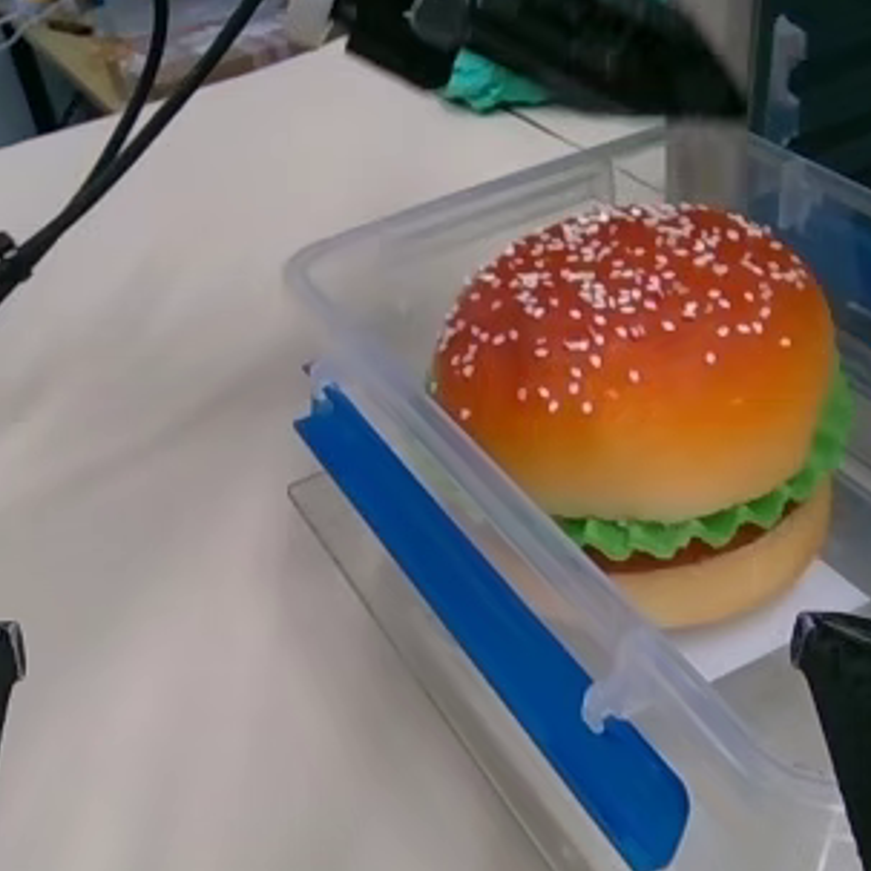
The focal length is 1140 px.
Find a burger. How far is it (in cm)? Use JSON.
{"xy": [639, 360], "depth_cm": 23.2}
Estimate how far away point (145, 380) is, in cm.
44.2
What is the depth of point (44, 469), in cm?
40.7
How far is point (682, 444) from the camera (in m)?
0.231
